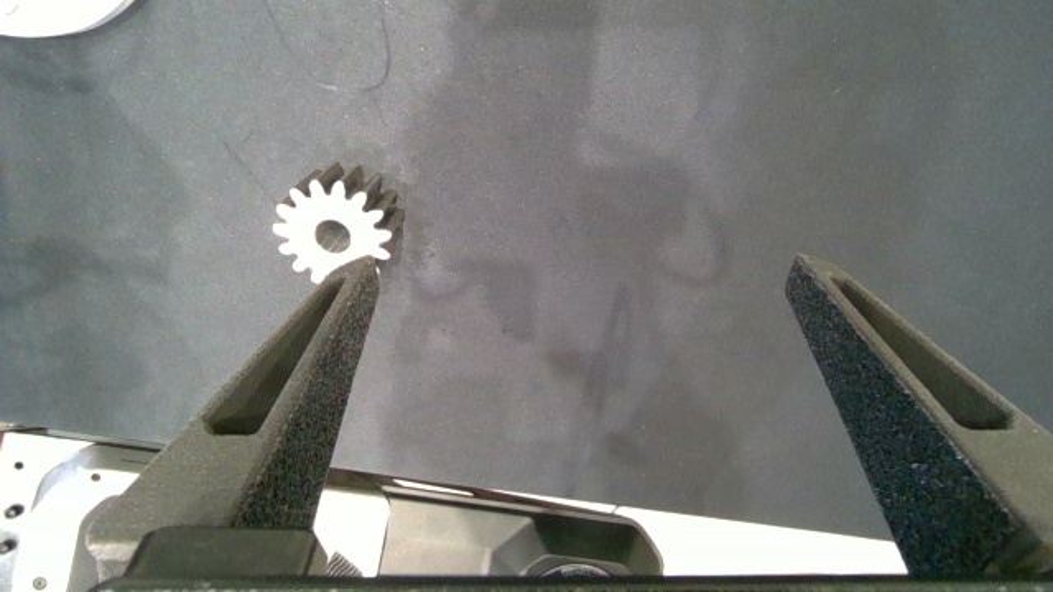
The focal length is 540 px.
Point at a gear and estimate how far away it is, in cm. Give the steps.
Pixel: (323, 208)
Edge pixels: (281, 243), (376, 210)
Size in pixels = √((376 − 281)² + (243 − 210)²) = 101 px
Physical size ≈ 4.6 cm
Depth = focal length × physical size ÷ size in pixels = 540 × 4.6 ÷ 101 = 24.6 cm
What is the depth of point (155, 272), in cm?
27.1
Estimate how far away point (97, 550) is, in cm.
6.3
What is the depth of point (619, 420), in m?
0.323
